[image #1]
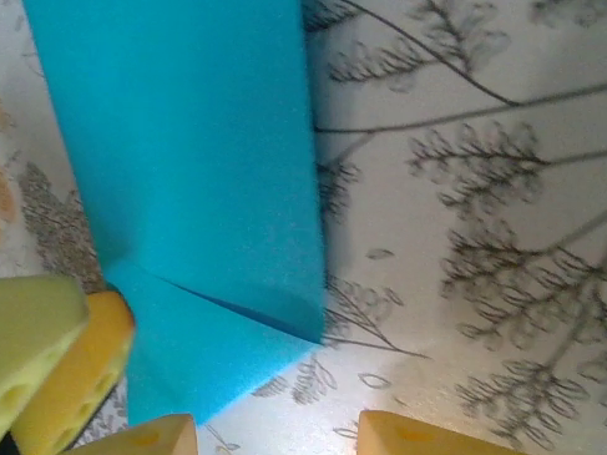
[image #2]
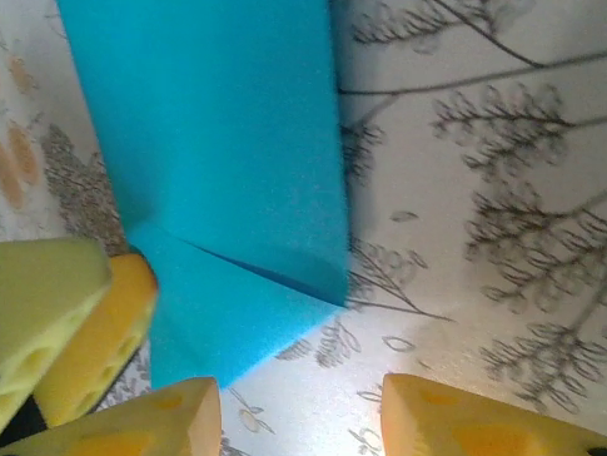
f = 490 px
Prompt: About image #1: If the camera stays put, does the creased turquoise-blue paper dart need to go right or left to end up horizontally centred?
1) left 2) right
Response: 2)

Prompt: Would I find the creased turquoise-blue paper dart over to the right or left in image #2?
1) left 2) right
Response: 1)

